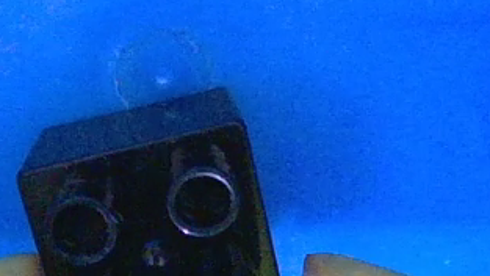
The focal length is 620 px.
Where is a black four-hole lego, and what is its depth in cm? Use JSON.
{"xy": [141, 198], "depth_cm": 8.2}
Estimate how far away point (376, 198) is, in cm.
10.3
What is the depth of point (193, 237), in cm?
8.2
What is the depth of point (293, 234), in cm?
10.4
